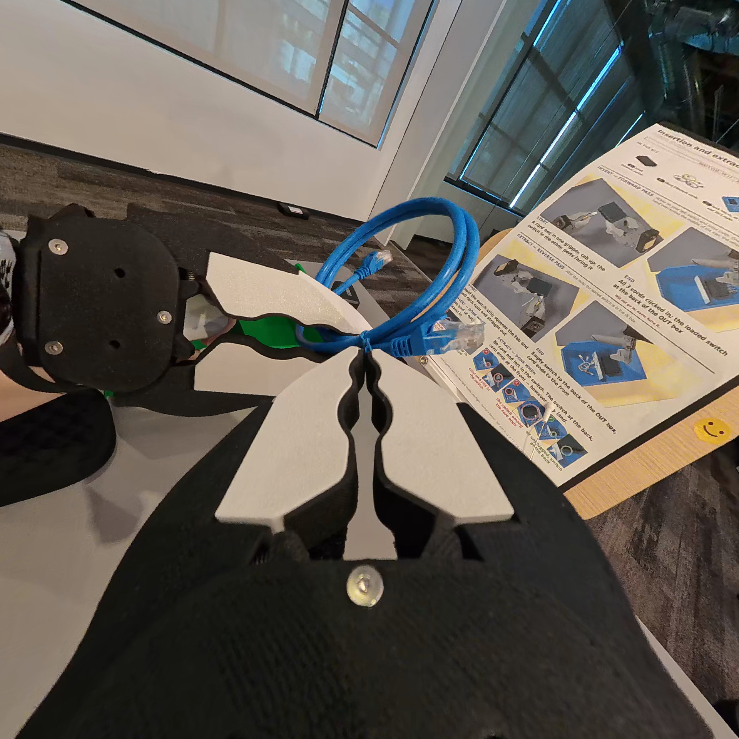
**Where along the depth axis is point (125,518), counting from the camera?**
About 0.299 meters

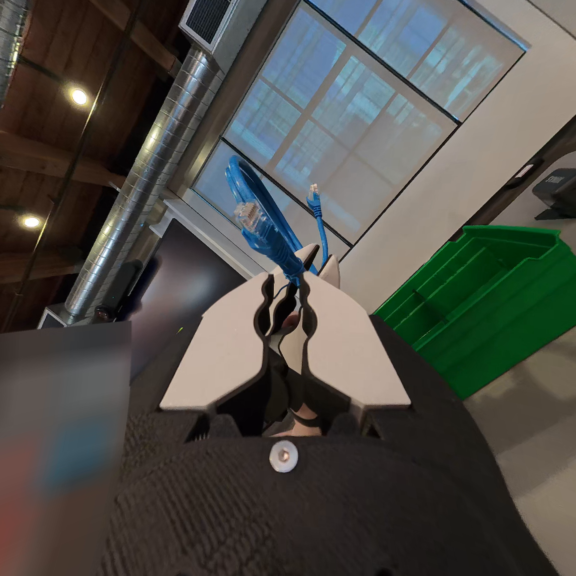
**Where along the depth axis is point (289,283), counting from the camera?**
About 0.176 meters

